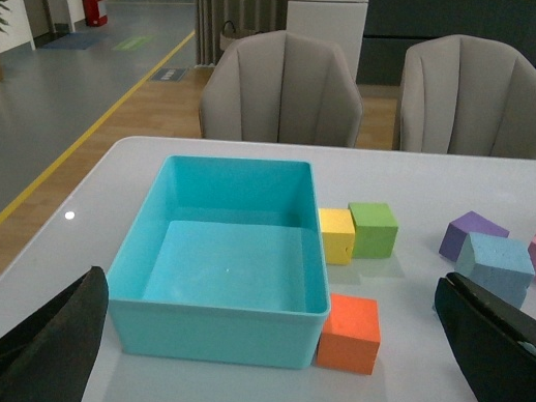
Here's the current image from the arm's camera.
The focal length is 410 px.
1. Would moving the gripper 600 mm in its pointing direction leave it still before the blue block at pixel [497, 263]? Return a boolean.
false
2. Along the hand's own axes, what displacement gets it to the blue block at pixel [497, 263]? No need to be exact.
It's 278 mm to the right, 212 mm down and 268 mm forward in the gripper's frame.
